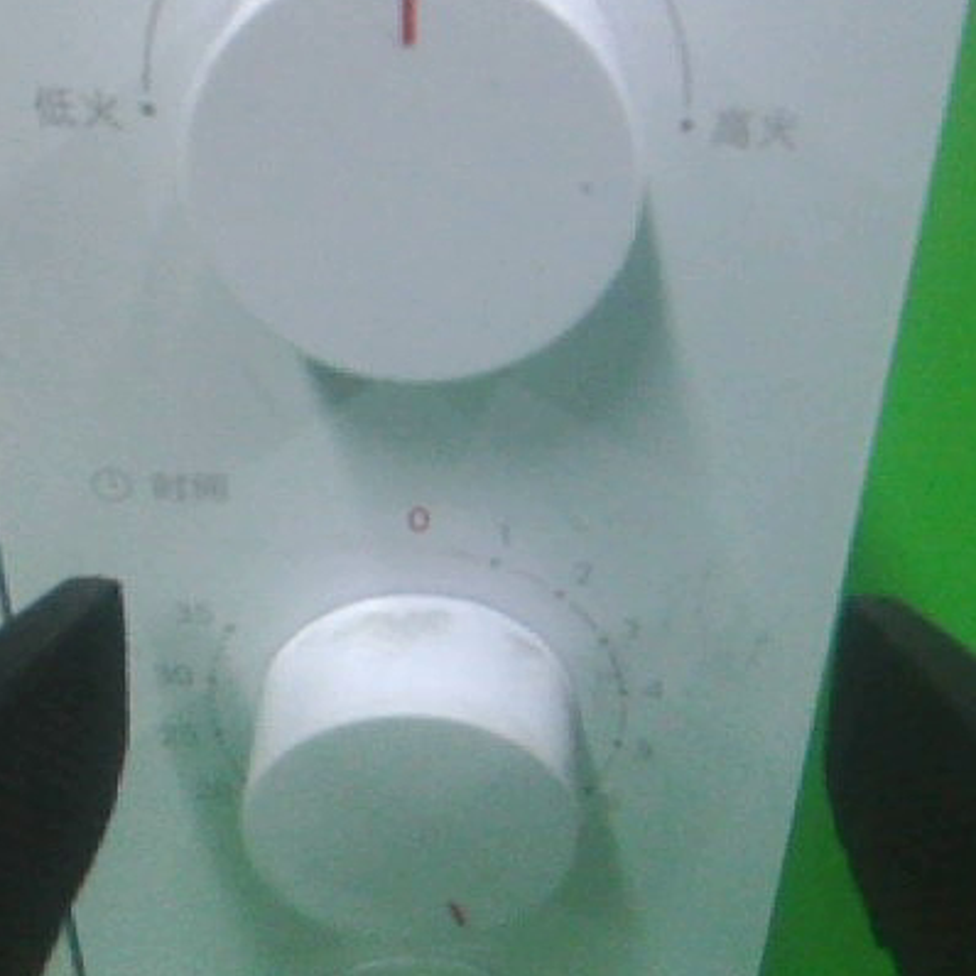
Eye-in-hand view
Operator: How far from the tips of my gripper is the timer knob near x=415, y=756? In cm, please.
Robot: 1.3cm
